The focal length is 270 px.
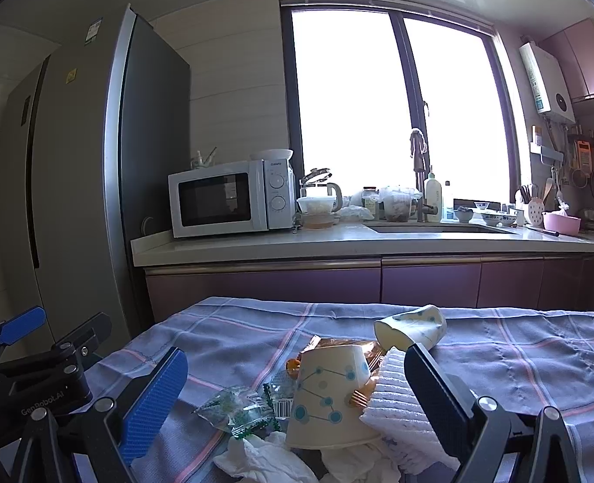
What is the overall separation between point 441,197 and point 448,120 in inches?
22.35

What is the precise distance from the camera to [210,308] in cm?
48.7

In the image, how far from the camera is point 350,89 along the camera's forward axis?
50.54 inches

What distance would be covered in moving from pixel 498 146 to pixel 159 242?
1.920 metres

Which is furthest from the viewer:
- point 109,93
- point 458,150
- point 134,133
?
point 458,150

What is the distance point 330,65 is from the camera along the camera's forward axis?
4.160 ft

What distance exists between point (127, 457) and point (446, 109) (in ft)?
5.786

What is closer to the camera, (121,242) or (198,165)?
(121,242)

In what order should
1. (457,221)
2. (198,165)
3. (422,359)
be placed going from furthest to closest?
(457,221) > (198,165) > (422,359)

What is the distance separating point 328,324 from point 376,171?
112.1 cm

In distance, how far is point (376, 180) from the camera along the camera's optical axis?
1.346 meters

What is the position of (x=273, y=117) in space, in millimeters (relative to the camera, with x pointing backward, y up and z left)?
(-1216, 612, 115)

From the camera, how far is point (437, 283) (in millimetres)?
697

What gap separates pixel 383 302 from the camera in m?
0.716

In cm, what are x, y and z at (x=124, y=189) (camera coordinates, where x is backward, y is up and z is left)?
(-72.3, 18.6, 55.3)

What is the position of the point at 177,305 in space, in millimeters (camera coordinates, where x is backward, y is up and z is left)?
(-761, -191, 376)

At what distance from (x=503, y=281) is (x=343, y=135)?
1.027 m

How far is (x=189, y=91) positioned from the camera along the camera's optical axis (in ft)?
3.893

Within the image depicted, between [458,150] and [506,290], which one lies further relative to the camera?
[458,150]

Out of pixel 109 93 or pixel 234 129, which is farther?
pixel 234 129

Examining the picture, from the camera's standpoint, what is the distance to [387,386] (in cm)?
14.9

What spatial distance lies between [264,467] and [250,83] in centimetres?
145.1

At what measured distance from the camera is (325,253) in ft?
2.329
